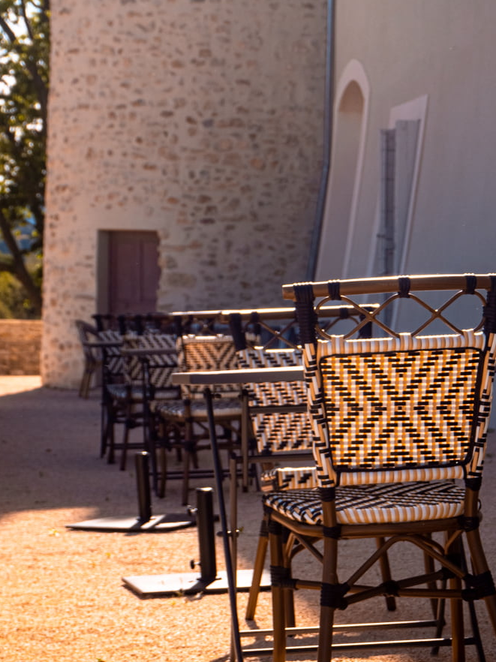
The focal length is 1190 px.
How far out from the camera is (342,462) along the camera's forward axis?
264cm

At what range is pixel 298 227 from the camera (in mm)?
15893

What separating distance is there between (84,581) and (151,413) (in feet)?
8.56

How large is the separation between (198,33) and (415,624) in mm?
13322

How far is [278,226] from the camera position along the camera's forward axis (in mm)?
15778

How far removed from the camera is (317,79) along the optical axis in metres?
15.8

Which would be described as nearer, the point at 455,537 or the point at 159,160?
the point at 455,537

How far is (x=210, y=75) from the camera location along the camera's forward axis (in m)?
15.5

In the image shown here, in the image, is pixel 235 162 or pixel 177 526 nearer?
pixel 177 526

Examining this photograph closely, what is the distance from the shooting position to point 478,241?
33.2ft

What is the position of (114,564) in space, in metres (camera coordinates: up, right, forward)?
(-0.94, -0.54, 4.78)

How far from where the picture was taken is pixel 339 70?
1504 cm

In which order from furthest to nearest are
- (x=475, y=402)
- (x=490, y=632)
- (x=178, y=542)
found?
(x=178, y=542)
(x=490, y=632)
(x=475, y=402)

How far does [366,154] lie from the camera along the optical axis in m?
13.7

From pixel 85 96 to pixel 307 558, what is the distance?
11830mm

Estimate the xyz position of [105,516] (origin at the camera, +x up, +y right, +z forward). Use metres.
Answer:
(-0.94, -0.73, 6.08)

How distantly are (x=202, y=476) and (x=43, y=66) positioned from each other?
64.1 feet

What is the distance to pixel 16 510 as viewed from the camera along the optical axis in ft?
20.9

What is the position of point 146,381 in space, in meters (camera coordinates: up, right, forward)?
(-0.31, -0.62, 7.23)

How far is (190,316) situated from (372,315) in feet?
6.33

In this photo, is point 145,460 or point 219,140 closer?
point 145,460

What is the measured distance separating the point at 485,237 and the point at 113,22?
7.48 meters

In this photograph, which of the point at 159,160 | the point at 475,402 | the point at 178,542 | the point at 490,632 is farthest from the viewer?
the point at 159,160
